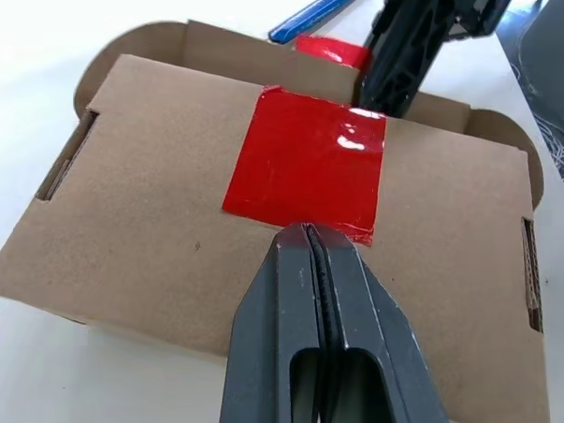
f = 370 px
Work out how far the red tape at pixel (305, 164) is from the camera's viewpoint. about 117mm
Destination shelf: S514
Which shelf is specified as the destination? The specified destination shelf is S514.
From where the camera stands, is the point at (345, 321) or the point at (122, 128) closer? the point at (345, 321)
Please estimate how far the point at (345, 321) lies from the red tape at pixel (305, 164). about 65mm
From this vantage point, how far off is the spot at pixel (315, 12)? about 253mm
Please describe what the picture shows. The picture shows a brown cardboard box with red tape on it lying on a white surface, with a dark gripper in the foreground and another black device behind the box.
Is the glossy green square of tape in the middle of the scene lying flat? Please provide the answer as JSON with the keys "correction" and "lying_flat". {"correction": "The square of tape is red, not green.", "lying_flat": true}
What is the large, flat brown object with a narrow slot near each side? It is a cardboard box.
